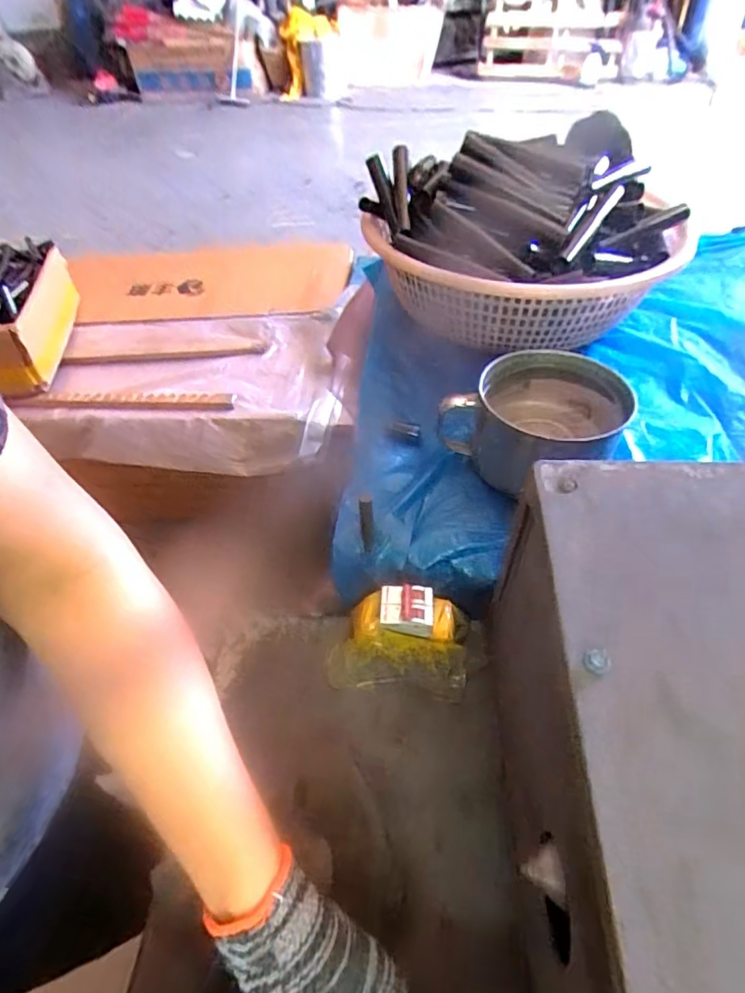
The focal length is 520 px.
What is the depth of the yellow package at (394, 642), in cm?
45.6
